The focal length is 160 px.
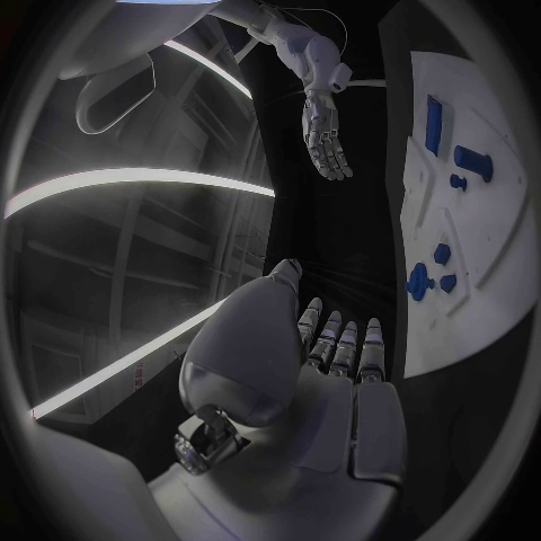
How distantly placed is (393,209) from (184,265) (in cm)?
243.0

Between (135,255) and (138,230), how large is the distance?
25.4 cm

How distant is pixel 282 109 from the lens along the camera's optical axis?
3.574ft

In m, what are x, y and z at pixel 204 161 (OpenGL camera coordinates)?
(-1.092, 1.432, -2.092)

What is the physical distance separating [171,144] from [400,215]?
2503 millimetres

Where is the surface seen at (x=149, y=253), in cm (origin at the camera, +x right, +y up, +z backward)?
(-161.4, 20.2, -162.6)

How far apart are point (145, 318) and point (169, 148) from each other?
6.359ft

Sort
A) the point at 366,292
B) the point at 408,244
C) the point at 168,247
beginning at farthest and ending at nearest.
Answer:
the point at 168,247
the point at 366,292
the point at 408,244

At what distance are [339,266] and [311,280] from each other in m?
0.28

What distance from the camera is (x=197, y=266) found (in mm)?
2290

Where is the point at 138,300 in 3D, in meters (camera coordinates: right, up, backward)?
(-1.818, -0.306, -1.591)

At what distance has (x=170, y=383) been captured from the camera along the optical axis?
70.2cm

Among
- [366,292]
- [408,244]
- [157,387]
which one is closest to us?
[408,244]

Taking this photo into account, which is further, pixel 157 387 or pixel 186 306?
pixel 186 306

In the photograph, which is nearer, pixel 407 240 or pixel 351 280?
pixel 407 240

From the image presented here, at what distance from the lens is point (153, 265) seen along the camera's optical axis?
67.20 inches

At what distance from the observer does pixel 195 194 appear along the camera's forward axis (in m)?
2.01

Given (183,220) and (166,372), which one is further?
(183,220)

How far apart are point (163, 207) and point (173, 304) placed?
115.9cm

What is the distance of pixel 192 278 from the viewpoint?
2246 millimetres

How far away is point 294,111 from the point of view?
3.446 feet

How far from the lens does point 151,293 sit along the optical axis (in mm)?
1746

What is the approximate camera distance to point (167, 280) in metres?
1.91
